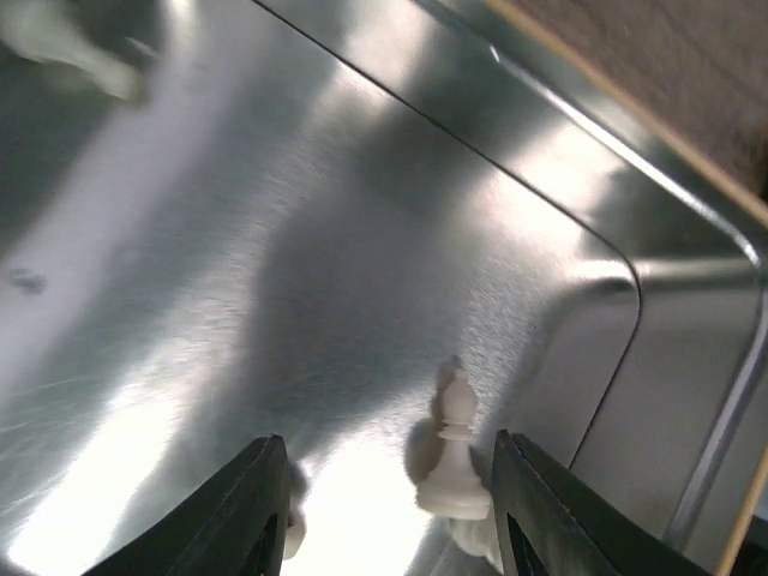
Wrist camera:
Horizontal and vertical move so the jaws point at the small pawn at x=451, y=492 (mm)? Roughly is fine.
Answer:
right: 16 millimetres / down: 28 millimetres
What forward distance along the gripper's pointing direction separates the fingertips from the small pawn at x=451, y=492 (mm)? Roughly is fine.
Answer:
17 millimetres
